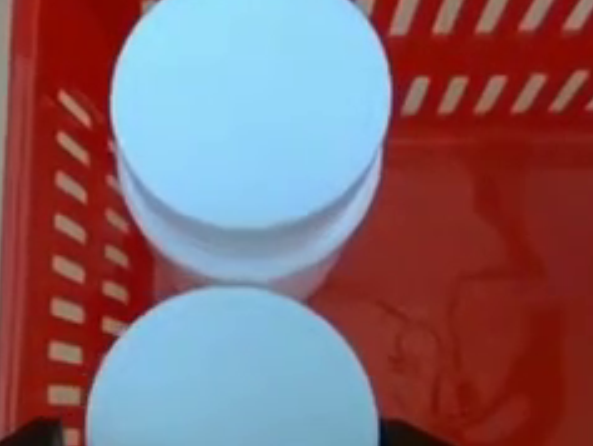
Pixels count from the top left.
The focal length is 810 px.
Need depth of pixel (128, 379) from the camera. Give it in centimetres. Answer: 9.0cm
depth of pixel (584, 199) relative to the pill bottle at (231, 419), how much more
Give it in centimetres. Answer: 8.7cm
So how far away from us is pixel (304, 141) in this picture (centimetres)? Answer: 10.5cm
